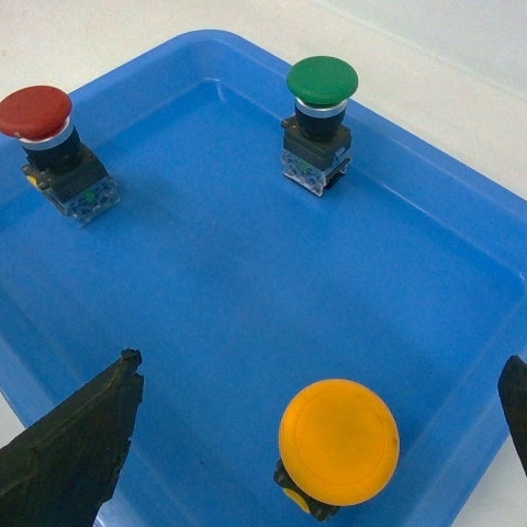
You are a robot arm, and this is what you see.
width across the yellow button at pixel 338,443 (centimetres) ... 3.8
the yellow button at pixel 338,443 depth from viewpoint (centimetres) ... 13.6
line length the yellow button at pixel 338,443 to the red button at pixel 33,113 (centimetres) ... 21.0
camera depth of the red button at pixel 33,113 (centimetres) ... 21.8
